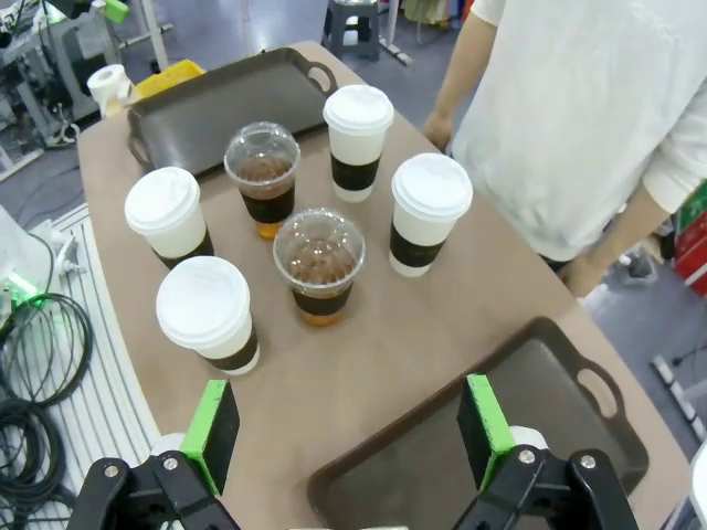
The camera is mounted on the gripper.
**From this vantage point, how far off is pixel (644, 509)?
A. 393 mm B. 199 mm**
A. 393 mm

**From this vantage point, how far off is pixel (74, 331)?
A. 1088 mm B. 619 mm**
B. 619 mm

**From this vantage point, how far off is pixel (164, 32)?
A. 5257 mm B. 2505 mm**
B. 2505 mm

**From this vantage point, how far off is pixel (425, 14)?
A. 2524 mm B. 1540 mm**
A. 2524 mm

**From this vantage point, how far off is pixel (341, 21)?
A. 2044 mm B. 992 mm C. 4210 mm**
A. 2044 mm

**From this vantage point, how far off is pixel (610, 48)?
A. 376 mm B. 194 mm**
A. 376 mm

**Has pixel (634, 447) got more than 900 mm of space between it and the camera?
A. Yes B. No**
B. No

